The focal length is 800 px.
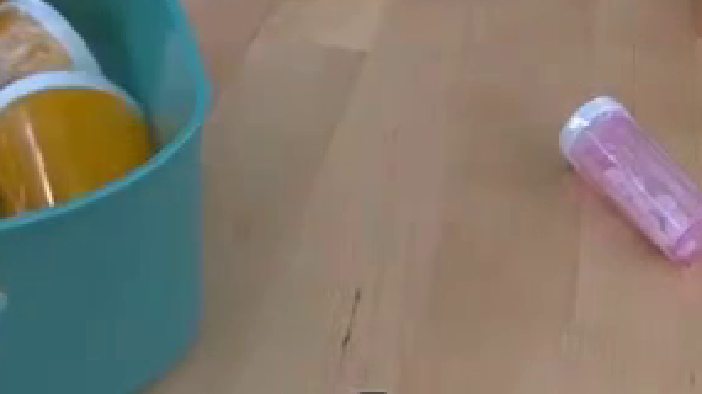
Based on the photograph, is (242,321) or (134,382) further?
(242,321)

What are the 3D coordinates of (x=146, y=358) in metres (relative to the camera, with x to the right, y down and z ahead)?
(-0.052, 0.042, 0.213)

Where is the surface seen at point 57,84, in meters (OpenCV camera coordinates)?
(-0.082, -0.031, 0.252)

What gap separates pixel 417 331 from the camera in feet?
0.80

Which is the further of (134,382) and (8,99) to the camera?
(8,99)

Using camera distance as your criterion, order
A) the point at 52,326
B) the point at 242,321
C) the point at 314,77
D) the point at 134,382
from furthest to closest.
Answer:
1. the point at 314,77
2. the point at 242,321
3. the point at 134,382
4. the point at 52,326

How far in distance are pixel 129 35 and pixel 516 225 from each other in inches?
5.72

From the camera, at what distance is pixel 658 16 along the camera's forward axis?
391mm

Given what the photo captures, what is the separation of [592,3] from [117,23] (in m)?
0.22

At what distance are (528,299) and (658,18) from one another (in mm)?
206

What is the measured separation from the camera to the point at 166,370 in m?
0.23

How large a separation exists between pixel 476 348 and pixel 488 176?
8.2 cm

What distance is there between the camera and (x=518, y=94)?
1.107 feet

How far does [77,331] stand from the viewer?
0.617ft

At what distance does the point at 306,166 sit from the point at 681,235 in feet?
0.45

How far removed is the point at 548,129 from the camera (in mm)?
320

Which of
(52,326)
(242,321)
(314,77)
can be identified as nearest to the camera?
(52,326)

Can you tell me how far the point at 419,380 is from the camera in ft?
0.76

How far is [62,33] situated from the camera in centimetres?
27.4

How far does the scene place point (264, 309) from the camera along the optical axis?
251mm

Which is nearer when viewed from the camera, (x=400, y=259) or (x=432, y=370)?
(x=432, y=370)

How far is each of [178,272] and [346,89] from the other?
15.4 cm

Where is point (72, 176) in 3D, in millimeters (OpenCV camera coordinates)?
(-76, -5, 242)
